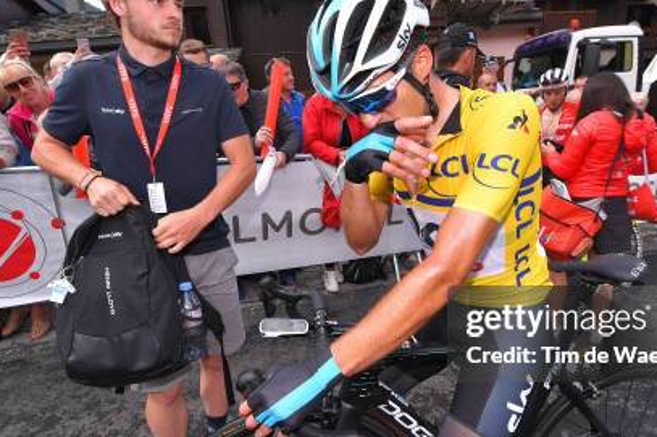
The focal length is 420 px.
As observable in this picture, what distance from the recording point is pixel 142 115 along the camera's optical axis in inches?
75.9

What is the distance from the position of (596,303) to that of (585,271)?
213 centimetres

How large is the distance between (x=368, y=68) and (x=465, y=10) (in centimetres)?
1406

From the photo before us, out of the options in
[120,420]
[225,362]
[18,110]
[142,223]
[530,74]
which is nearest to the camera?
[142,223]

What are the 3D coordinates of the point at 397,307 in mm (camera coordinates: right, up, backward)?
(206, -260, -1223)

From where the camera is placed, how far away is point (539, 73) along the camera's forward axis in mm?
11208

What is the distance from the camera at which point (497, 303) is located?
159 cm

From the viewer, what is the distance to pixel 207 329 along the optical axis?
6.89ft

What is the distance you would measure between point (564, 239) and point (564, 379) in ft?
5.45

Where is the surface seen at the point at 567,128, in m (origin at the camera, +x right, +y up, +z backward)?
(2.88, 1.08, -4.90)

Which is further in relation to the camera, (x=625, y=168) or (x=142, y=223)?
(x=625, y=168)

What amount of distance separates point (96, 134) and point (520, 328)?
1.98 m

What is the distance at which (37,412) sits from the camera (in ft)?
10.6

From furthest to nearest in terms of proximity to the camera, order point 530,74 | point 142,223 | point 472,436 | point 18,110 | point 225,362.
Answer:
1. point 530,74
2. point 18,110
3. point 225,362
4. point 142,223
5. point 472,436

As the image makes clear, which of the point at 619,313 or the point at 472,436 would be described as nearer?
the point at 472,436

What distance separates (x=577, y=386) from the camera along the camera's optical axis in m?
1.85

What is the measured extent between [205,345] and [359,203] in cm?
105

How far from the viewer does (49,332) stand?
14.1ft

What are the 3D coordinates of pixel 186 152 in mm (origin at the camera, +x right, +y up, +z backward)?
(-647, 304, -2010)

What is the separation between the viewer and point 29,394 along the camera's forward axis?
3.45 meters

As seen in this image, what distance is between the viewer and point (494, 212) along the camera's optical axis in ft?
4.06

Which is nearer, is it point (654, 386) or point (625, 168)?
point (654, 386)

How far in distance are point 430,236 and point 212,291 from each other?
1.16 m
